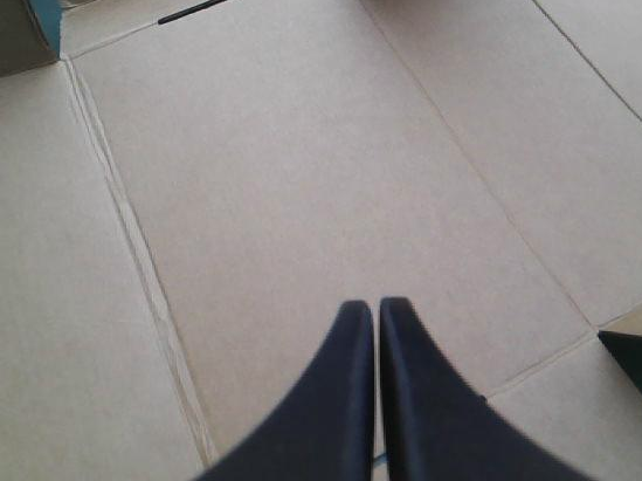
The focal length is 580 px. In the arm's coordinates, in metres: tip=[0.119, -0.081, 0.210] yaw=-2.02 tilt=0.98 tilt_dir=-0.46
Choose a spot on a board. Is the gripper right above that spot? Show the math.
Board: at (352, 149)
Spot straight below the gripper: (374, 476)
Gap right in the image ≈ -0.008 m
Gap up in the image ≈ 0.174 m
Image right, in the arm's axes = (cos(yaw), sin(yaw)) = (cos(-2.02), sin(-2.02)) = (-0.434, -0.901)
Image up, in the arm's axes = (-sin(yaw), cos(yaw)) = (0.901, -0.434)
Move = gap right × image right + gap up × image up = -0.008 × (-0.434, -0.901) + 0.174 × (0.901, -0.434) = (0.160, -0.068) m
Goal = tip + move = (0.119, -0.081) + (0.160, -0.068) = (0.279, -0.149) m
Distance to move = √(0.160² + (-0.068)²) = 0.174 m
Lined up (within 0.02 m)? 0.174 ≥ 0.02, so no
